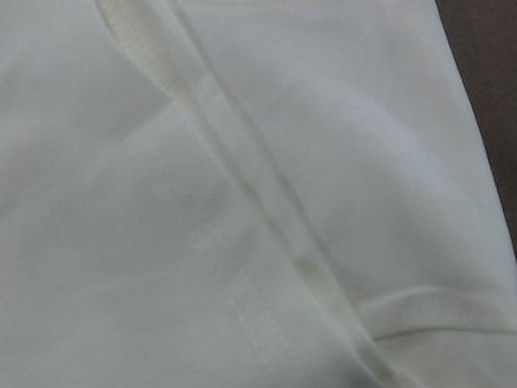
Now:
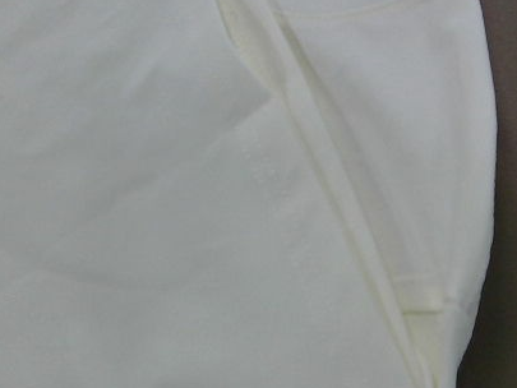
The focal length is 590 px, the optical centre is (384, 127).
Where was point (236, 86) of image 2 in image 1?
[120, 89]
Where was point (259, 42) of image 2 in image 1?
[149, 33]
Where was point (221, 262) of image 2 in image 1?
[106, 317]
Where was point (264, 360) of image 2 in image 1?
out of view
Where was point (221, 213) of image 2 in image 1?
[104, 254]
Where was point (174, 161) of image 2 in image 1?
[39, 190]
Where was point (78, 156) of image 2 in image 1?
out of view
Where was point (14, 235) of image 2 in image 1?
out of view
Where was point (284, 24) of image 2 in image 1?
[180, 10]
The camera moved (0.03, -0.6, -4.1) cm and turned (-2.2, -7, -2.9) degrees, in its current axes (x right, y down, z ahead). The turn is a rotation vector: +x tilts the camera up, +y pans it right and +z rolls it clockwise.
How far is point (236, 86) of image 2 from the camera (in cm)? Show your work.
Match in image 1: (120, 89)
Lens distortion: small
With the camera's turn undone = (120, 89) rotated by (2.2, 7, 2.9) degrees = (204, 57)
Shift in x = 204 - 236 = -32 px
Pixels from centre = 204 - 384 = -180 px
Depth = (focal length * move right - pixels from centre * move ahead) / shift = (590 * 0.03 - (-180) * (-4.1)) / (-32) = (17.7 - 738) / (-32) = -720.3 / (-32) = 22.5 cm
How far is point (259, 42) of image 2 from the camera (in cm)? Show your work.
Match in image 1: (149, 33)
Lens distortion: small
With the camera's turn undone = (149, 33) rotated by (2.2, 7, 2.9) degrees = (233, 4)
Shift in y = 4 - 42 = -38 px
Pixels from centre = 4 - 127 = -123 px
Depth = (focal length * move down - pixels from centre * move ahead) / shift = (590 * (-0.6) - (-123) * (-4.1)) / (-38) = (-354 - 504.3) / (-38) = -858.3 / (-38) = 22.6 cm
